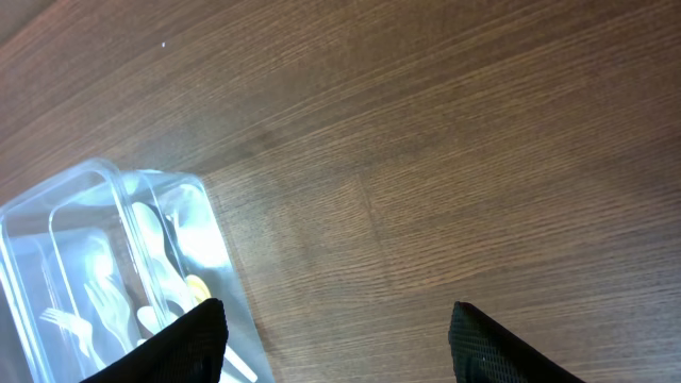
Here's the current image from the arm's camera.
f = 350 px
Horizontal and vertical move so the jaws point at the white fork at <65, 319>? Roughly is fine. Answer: left by 31 cm; down by 22 cm
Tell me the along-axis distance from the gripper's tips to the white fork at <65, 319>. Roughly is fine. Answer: ~21 cm
